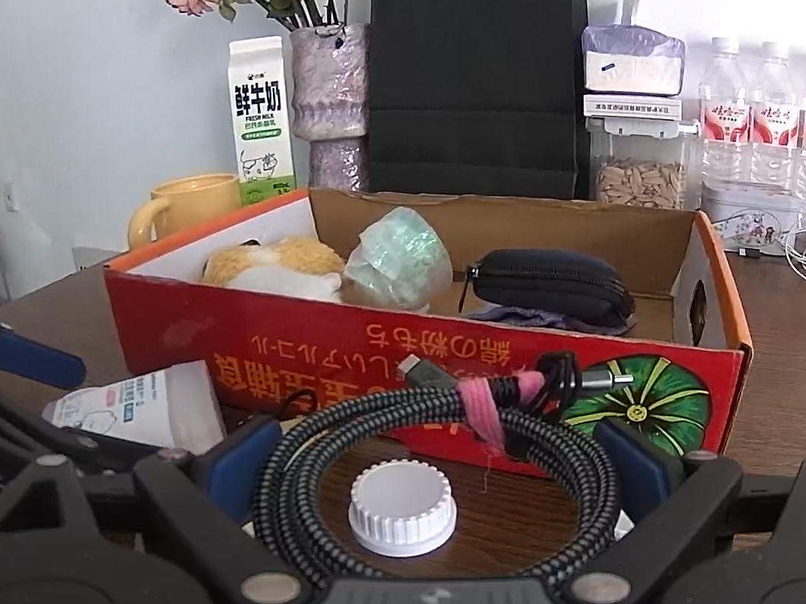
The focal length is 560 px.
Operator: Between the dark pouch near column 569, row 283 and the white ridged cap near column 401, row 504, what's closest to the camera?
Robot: The white ridged cap
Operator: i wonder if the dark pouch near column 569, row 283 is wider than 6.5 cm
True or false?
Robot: False
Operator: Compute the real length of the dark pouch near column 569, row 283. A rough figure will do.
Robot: About 7 cm
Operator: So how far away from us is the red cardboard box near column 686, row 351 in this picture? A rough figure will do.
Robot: About 18 cm
